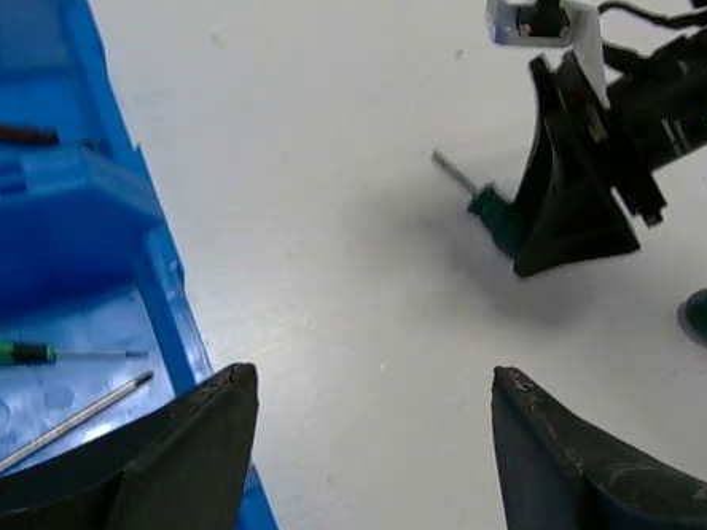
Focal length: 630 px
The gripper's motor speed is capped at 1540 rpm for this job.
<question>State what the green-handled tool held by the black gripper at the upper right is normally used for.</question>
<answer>Turning screws</answer>
<question>Tell me how far into the scene the table @ (374, 352) sits, measured from the camera. [cm] No need to be exact. Leave out the unit.</question>
<answer>42</answer>
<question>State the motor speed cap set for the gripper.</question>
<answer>The gripper's motor speed is capped at 1540 rpm.</answer>
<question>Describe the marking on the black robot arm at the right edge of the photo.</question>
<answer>It has small, pale lettering on its black surface.</answer>
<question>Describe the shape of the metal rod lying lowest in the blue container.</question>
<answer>Long, thin and straight</answer>
